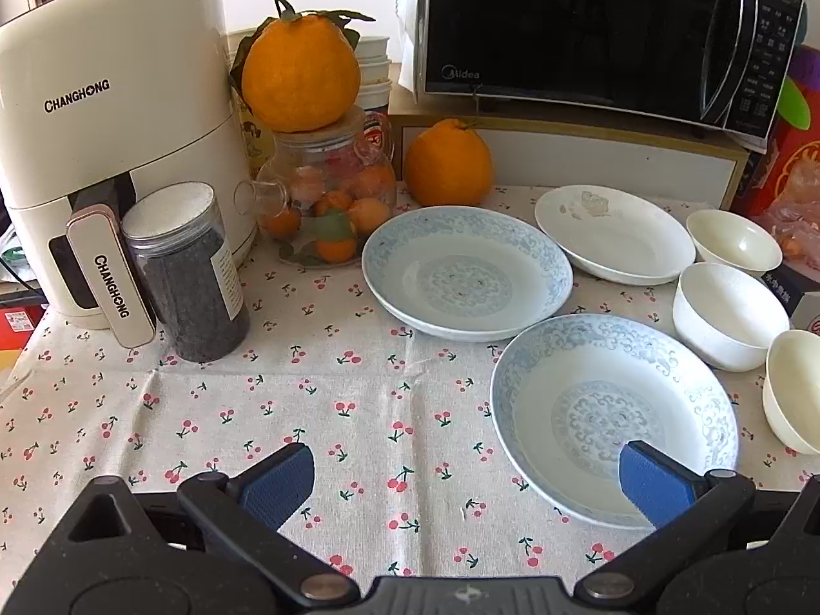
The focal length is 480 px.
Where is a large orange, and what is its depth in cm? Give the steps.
Pixel: (446, 168)
Edges: (403, 162), (491, 161)
Size in pixels = sqrt((491 - 403)^2 + (162 - 161)^2) = 88 px
True size ≈ 9.3 cm
Distance = focal length * true size / size in pixels = 480 * 9.3 / 88 = 50.7 cm
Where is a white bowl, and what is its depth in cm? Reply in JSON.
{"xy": [729, 316], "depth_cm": 41.5}
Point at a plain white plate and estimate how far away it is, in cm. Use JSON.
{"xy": [615, 234], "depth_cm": 51.2}
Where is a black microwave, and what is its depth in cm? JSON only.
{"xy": [607, 2], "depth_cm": 40.2}
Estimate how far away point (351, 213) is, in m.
0.417
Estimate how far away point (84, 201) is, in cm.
24.4
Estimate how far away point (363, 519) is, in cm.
26.3
